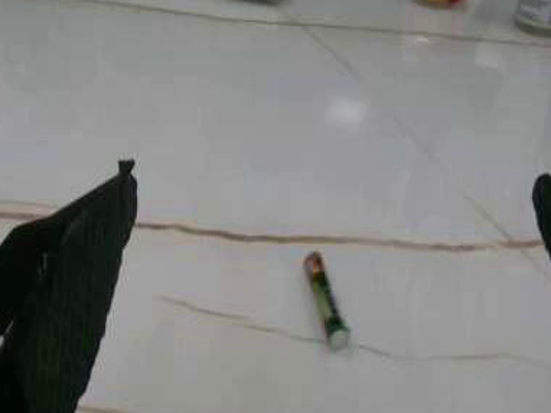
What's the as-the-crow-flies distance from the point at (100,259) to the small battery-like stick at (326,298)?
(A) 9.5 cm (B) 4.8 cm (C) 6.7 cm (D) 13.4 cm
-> (D) 13.4 cm
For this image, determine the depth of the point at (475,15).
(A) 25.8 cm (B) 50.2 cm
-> (B) 50.2 cm
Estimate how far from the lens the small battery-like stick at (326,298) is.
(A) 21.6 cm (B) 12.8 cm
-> (A) 21.6 cm
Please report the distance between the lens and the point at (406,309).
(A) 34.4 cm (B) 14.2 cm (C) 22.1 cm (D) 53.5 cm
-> (C) 22.1 cm
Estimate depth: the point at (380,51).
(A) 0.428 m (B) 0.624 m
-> (A) 0.428 m
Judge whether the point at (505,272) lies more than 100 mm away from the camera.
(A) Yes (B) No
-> (A) Yes
